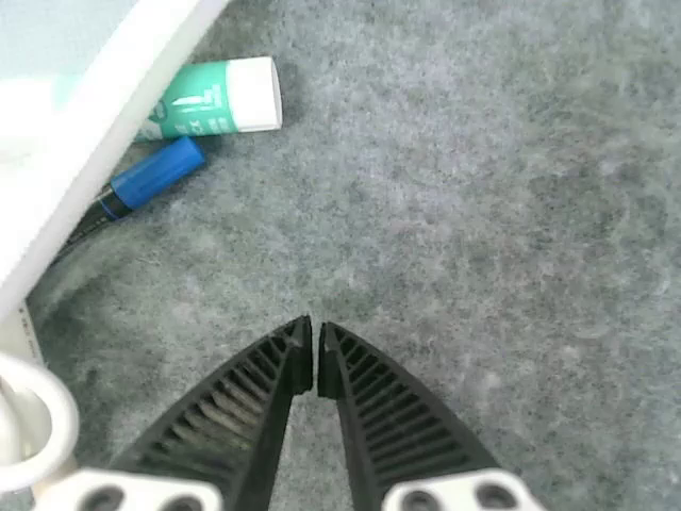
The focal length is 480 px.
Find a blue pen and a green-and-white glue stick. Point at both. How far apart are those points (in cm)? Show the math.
Blue pen: at (149, 178), depth ≈ 15.4 cm
Green-and-white glue stick: at (213, 97), depth ≈ 15.3 cm
Difference across the image ≈ 3.3 cm
Depth difference = 15.4 - 15.3 = 0.1 cm
Straight-line distance = √(difference across the image² + depth difference²) = √(3.3² + 0.1²) = 3.3 cm
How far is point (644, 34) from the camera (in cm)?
15.9
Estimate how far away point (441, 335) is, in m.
0.15
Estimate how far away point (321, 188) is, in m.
0.16
